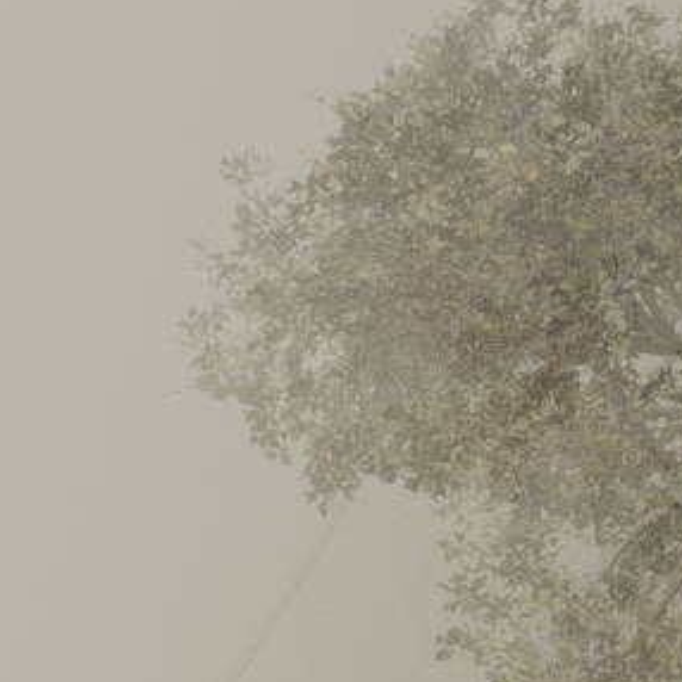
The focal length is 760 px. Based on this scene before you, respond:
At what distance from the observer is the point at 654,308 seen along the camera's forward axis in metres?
12.3

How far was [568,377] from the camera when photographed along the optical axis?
874cm

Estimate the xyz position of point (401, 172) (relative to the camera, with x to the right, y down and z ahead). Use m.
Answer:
(0.65, -2.00, 9.07)

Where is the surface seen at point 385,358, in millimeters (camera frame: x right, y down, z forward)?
(569, 223, 11823)

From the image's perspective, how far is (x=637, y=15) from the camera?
11331 millimetres

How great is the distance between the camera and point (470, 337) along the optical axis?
8.91 m

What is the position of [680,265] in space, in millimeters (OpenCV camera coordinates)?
(4889, -1180, 12234)

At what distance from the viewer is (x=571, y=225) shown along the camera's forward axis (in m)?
9.10

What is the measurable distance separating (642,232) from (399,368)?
3832 mm

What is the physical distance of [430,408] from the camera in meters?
9.59

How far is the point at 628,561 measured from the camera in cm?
1283

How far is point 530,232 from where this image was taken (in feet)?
31.3

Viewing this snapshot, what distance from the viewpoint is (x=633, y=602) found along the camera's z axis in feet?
42.5

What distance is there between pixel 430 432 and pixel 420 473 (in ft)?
1.91
